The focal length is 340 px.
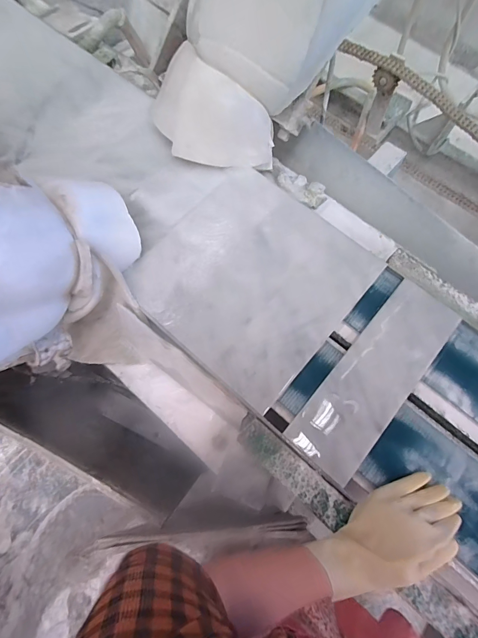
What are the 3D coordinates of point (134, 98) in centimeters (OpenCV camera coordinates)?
(-19.2, -40.5, 62.2)

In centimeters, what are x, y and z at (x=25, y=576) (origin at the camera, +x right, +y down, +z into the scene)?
(-66.5, 79.8, 105.1)

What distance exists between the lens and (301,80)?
0.534 meters

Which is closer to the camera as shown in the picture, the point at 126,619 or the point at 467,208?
the point at 126,619

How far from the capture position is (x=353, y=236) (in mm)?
613

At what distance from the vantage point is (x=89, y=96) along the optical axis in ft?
2.085

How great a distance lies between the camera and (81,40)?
0.759m

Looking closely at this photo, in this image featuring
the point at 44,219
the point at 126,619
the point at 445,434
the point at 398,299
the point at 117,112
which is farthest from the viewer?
the point at 117,112

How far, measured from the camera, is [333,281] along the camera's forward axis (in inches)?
20.52

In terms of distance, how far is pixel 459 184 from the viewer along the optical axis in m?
1.357

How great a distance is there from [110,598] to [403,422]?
400 millimetres

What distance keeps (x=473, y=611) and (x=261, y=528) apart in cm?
26.6

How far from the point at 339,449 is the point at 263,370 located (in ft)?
0.472

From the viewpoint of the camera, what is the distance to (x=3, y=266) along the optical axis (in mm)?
348

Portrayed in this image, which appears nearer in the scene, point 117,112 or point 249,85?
point 249,85

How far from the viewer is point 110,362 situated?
0.553 meters

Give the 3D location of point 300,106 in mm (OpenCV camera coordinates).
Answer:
(111, -381, 608)

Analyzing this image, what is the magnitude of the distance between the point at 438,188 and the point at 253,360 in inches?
44.68

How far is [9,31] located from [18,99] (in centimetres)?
19.6

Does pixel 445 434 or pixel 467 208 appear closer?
pixel 445 434

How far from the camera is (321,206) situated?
24.87 inches

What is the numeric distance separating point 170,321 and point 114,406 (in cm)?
83.1

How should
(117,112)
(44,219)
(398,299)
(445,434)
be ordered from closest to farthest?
1. (44,219)
2. (445,434)
3. (398,299)
4. (117,112)
